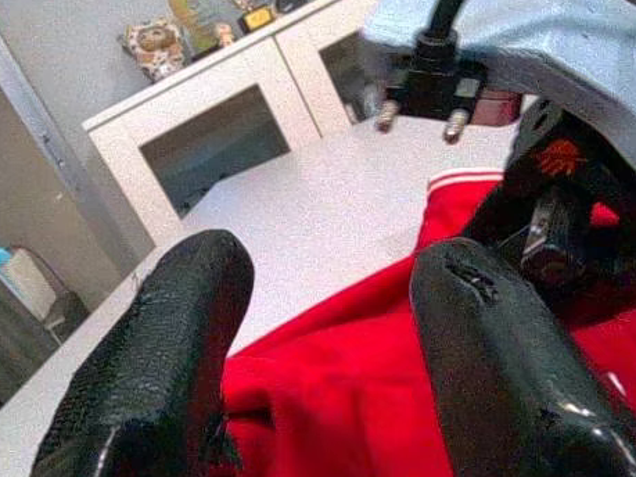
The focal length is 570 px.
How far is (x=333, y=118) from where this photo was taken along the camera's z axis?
1.046 metres

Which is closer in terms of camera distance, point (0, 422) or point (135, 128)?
point (0, 422)

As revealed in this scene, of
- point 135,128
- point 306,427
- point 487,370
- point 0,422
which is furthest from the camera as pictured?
point 135,128

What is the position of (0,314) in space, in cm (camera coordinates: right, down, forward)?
(-69.7, 16.7, 117.8)

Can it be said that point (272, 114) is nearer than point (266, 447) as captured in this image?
No

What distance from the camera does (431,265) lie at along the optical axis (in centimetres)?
9.1

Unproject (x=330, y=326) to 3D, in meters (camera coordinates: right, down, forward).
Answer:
(0.006, 0.044, 0.280)

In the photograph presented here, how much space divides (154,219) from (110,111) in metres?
0.204

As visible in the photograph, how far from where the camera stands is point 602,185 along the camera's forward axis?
14.5 centimetres

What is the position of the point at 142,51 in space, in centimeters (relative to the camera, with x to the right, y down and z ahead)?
(-39.8, -42.1, 122.4)

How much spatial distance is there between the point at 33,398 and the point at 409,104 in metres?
0.397

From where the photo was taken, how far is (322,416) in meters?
0.198

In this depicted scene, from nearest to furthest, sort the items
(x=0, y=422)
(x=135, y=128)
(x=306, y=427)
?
1. (x=306, y=427)
2. (x=0, y=422)
3. (x=135, y=128)

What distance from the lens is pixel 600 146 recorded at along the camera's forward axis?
0.460 ft

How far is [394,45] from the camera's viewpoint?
0.133m

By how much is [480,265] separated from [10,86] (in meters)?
1.431

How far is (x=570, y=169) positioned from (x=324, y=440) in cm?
11.4

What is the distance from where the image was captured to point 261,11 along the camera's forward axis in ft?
4.008

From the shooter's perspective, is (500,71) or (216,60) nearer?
(500,71)

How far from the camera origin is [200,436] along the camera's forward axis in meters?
0.067

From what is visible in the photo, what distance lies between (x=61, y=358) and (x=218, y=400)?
452mm

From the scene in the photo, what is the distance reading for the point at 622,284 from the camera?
0.515ft
